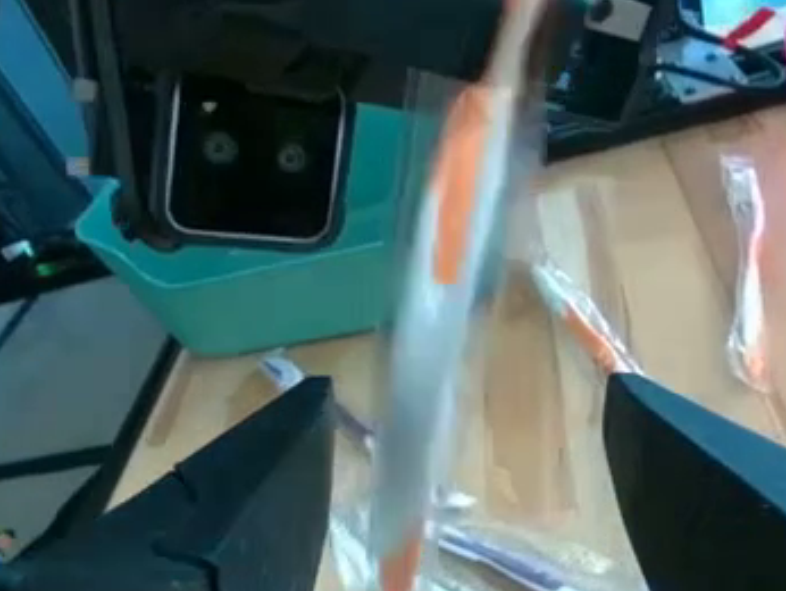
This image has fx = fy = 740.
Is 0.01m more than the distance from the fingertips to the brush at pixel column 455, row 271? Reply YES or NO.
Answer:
NO.
